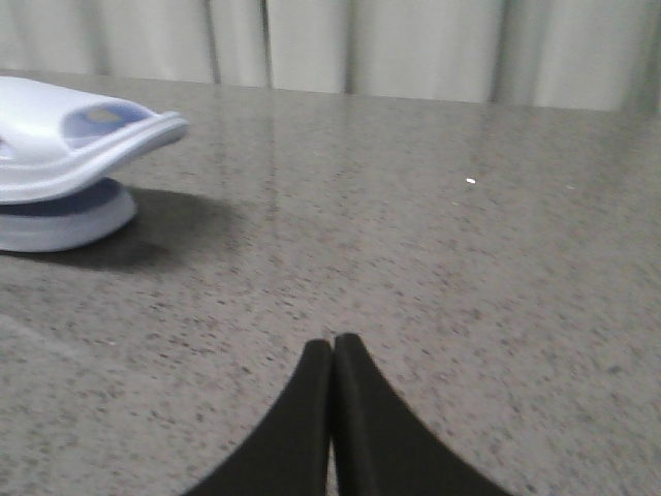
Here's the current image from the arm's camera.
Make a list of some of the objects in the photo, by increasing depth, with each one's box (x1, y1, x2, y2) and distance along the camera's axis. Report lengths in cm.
white plastic device: [0, 76, 188, 205]; 25.7 cm
white curtain: [0, 0, 661, 111]; 51.9 cm

